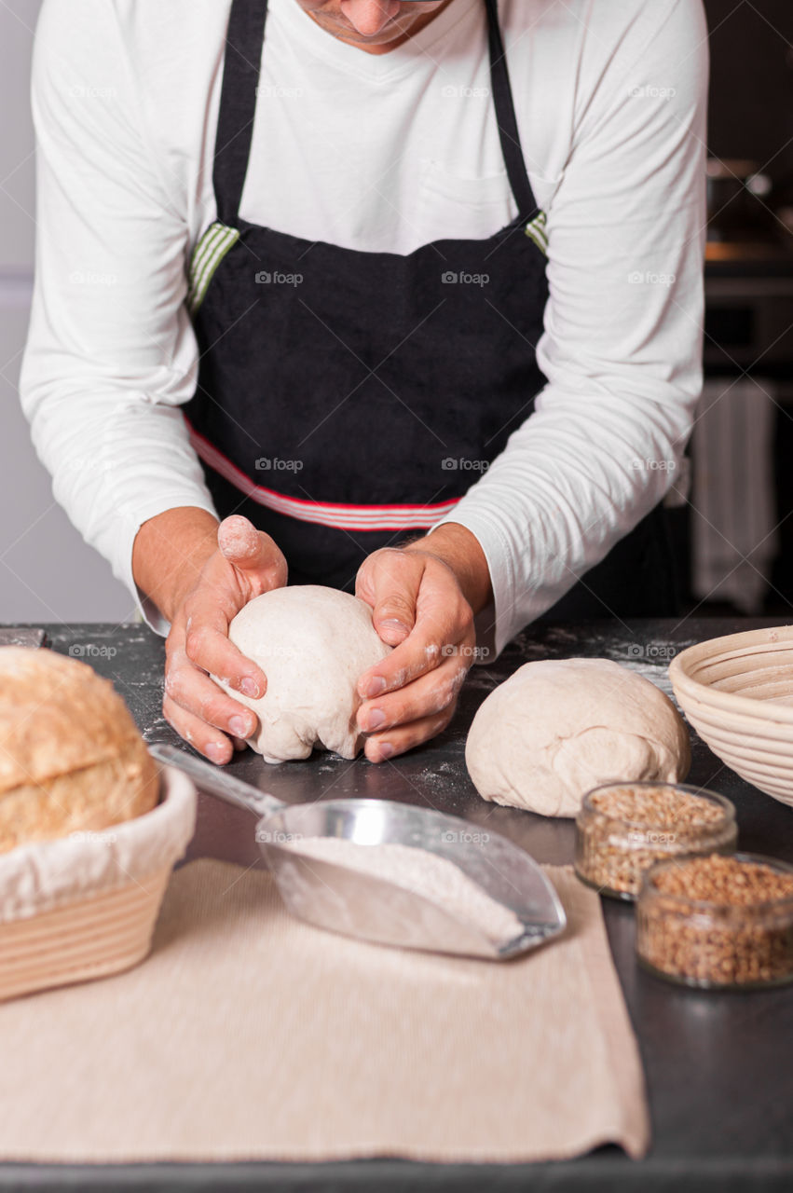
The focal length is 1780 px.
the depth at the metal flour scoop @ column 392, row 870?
That's 1.01 meters.

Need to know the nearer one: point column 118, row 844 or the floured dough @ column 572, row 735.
Point column 118, row 844.

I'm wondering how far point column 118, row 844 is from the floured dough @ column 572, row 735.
About 0.36 meters, straight-line.

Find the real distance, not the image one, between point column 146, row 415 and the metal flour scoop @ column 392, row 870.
Roughly 0.61 meters.

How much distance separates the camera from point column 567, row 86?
About 1.45 meters.

